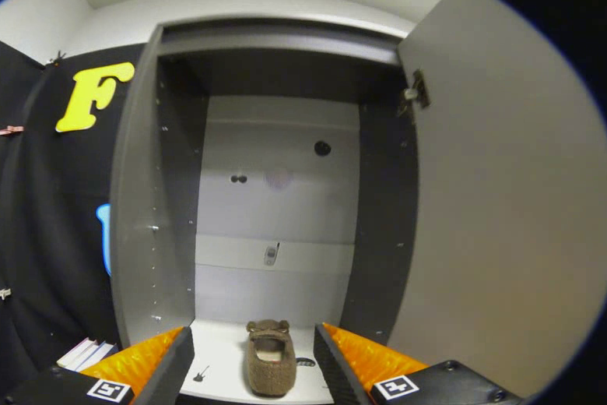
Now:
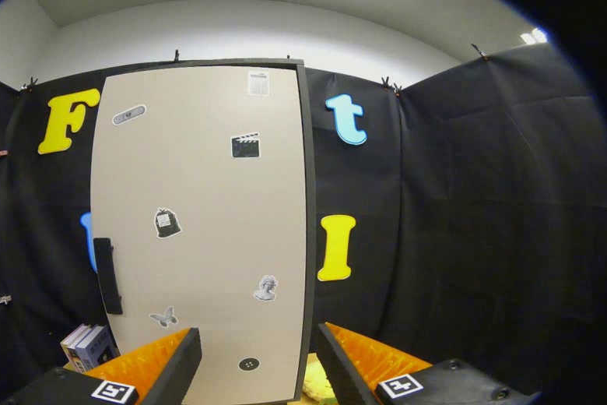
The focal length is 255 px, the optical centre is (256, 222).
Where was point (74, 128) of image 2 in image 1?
[100, 104]
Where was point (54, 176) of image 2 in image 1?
[69, 159]
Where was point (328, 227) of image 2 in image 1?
hidden
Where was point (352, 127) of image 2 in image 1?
hidden
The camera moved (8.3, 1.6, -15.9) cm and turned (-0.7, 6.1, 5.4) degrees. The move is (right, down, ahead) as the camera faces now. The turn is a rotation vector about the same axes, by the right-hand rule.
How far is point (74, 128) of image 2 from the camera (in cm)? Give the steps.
In image 1: (100, 104)
Lens distortion: too large to triangulate
Depth by eye ≈ 70.9 cm
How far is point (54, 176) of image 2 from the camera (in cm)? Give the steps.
In image 1: (69, 159)
Lens distortion: too large to triangulate
Depth by eye ≈ 71.1 cm
